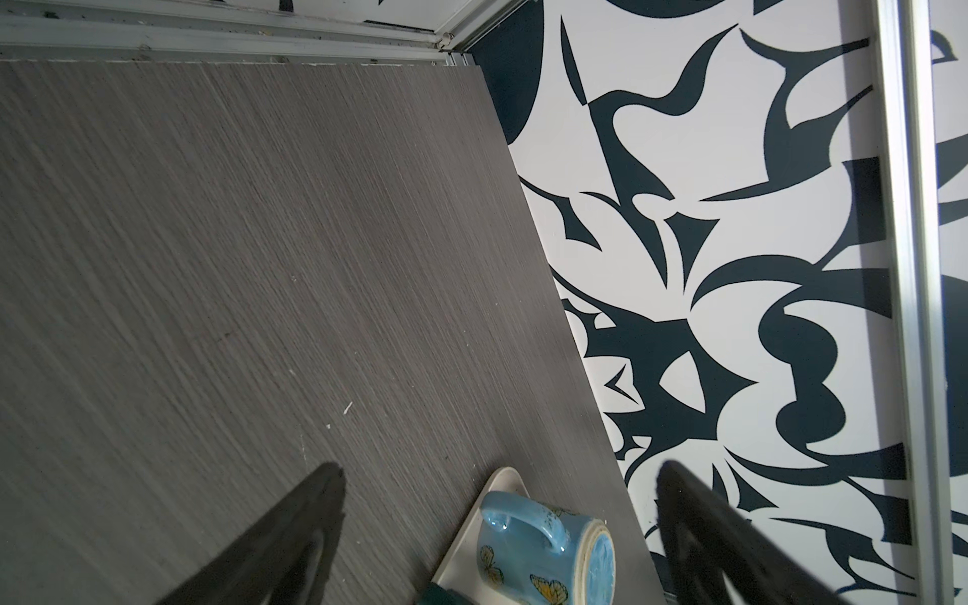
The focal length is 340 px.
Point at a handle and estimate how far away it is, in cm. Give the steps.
Location: (502, 507)
Edge pixels: (482, 503), (567, 534)
Size in the image = √((567 − 482)² + (534 − 503)²) = 90 px
Actual size ≈ 8.3 cm
Distance = focal length × actual size / size in the image = 340 × 8.3 / 90 = 31.4 cm
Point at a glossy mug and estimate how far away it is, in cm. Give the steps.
Location: (546, 551)
Edge pixels: (477, 545), (614, 556)
Size in the image = √((614 − 477)² + (556 − 545)²) = 137 px
Actual size ≈ 13.6 cm
Distance = focal length × actual size / size in the image = 340 × 13.6 / 137 = 33.8 cm
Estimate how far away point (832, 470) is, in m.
0.518
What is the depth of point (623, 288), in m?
0.557
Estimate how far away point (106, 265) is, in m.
0.181
